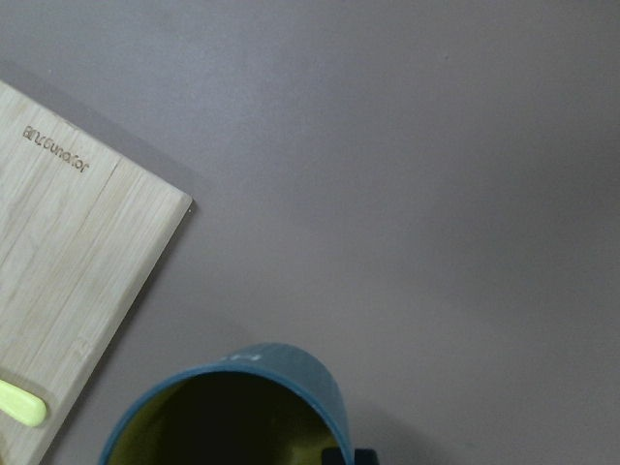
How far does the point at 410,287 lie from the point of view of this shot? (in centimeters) 32.2 centimeters
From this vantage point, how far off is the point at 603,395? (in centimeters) 29.5 centimeters
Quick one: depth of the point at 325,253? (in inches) 13.2 inches
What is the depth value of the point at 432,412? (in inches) 12.3 inches
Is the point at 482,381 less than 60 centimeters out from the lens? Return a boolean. true
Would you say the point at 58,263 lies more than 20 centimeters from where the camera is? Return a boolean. true
